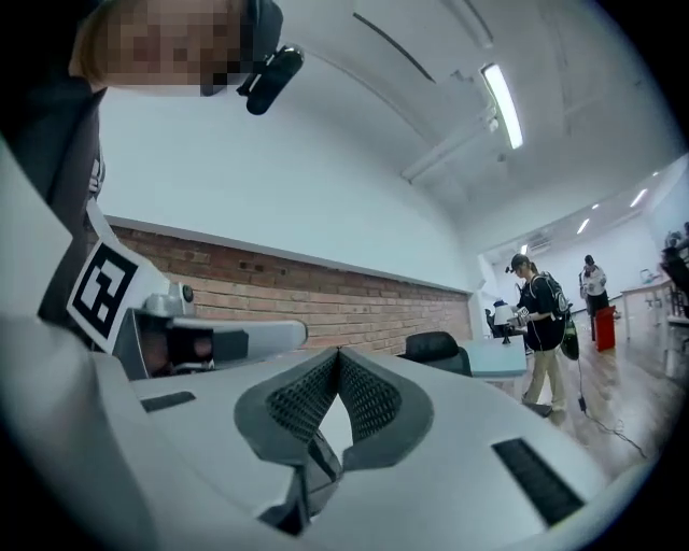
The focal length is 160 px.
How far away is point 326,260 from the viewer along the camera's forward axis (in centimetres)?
81.6

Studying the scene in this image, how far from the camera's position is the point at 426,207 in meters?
1.923

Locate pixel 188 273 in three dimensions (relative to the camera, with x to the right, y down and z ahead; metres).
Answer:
(-0.639, 0.014, 0.539)

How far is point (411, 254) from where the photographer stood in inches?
51.43

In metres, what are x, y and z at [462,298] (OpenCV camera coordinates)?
(1.972, 0.454, 2.265)

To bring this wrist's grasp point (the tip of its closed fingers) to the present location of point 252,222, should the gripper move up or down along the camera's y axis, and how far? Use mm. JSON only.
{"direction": "up", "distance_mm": 259}

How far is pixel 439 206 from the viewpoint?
2357 mm

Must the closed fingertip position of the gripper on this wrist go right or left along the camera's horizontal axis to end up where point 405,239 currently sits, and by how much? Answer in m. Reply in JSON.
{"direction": "right", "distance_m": 0.554}

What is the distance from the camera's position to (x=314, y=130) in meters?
1.063

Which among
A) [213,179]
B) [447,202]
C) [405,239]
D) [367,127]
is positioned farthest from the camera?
[447,202]

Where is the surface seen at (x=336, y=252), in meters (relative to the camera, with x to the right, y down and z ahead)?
(-0.023, -0.096, 0.843)

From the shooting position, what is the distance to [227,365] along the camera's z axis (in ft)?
0.282

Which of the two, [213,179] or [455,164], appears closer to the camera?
[213,179]

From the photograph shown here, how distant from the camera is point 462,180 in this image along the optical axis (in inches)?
79.31

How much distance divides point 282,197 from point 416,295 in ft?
4.416

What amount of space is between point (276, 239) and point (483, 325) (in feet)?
10.785

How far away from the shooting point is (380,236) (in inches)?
43.98

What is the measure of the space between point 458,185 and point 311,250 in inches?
108.60

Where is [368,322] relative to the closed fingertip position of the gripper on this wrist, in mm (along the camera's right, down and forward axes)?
(188, 282, 912)

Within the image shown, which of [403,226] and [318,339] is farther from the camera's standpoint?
[403,226]

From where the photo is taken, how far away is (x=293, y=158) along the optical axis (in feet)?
2.811

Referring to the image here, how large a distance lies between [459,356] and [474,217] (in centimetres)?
268.4

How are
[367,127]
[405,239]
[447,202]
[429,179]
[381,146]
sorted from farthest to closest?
[447,202] → [429,179] → [381,146] → [367,127] → [405,239]

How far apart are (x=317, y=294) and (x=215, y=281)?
495 mm

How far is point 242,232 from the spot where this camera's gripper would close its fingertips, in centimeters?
65.7

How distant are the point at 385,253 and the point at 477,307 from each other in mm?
2440

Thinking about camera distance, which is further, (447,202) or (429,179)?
(447,202)
